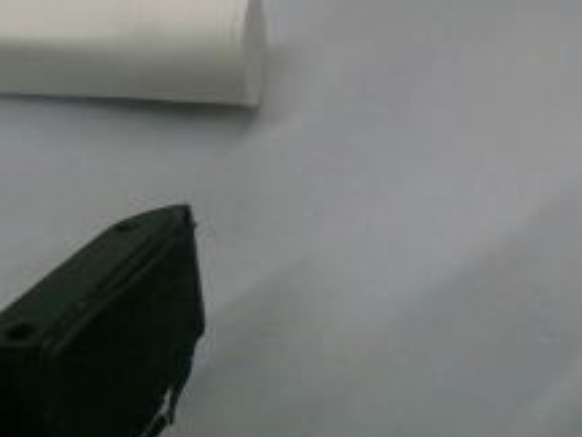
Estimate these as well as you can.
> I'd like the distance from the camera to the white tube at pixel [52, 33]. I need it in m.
0.128 meters.
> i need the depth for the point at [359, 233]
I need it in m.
0.127 meters.
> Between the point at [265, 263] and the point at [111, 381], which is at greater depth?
The point at [265, 263].
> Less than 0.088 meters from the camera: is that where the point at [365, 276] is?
No.
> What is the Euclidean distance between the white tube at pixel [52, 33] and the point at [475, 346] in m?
0.107 meters.
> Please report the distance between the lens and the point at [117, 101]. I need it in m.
0.146 meters.
